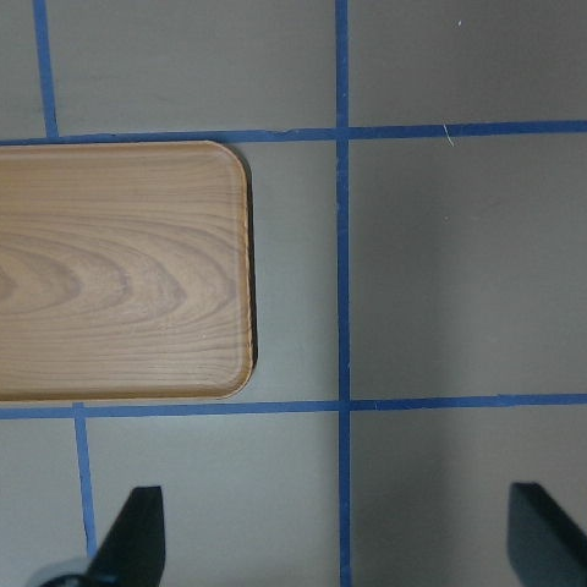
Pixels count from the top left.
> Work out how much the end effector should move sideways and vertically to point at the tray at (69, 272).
Left 20.3 cm, up 4.2 cm.
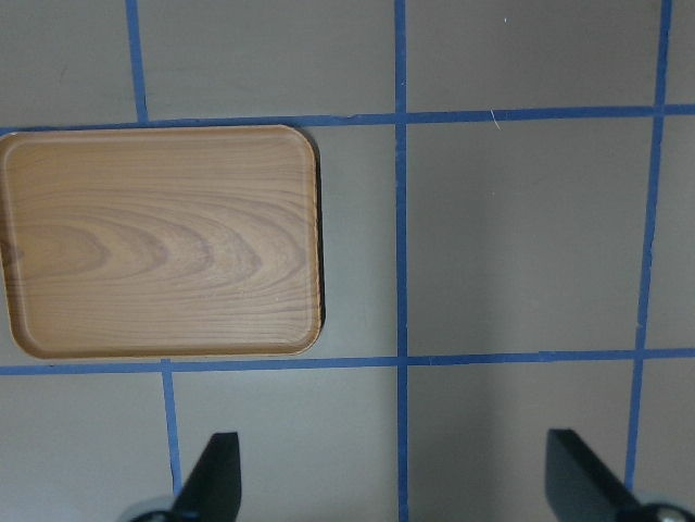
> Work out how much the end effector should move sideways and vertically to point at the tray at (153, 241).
Left 20.5 cm, up 4.2 cm.
